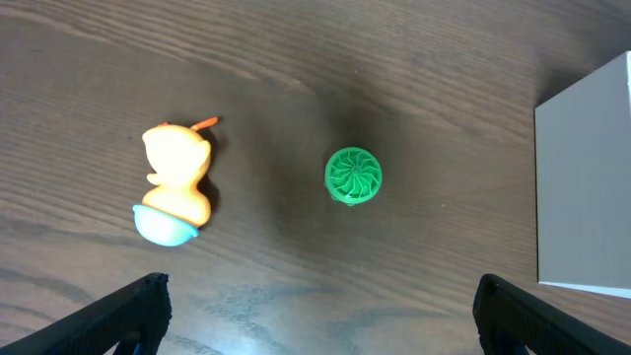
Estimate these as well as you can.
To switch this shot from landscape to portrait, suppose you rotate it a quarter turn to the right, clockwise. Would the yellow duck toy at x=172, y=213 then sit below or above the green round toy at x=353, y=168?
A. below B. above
B
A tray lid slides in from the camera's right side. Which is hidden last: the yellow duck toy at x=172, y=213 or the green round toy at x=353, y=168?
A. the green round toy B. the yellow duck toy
B
